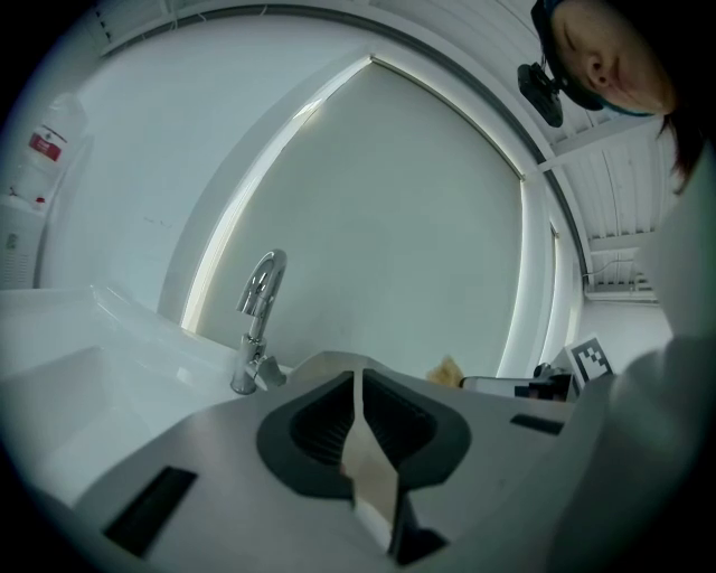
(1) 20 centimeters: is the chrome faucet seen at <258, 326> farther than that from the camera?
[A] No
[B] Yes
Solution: B
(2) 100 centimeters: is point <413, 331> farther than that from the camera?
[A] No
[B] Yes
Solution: A
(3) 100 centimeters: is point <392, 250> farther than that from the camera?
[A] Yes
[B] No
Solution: B
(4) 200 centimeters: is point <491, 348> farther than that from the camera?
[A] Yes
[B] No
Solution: B
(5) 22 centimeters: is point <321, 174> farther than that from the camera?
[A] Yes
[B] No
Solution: A
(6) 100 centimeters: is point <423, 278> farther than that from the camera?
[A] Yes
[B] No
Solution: B
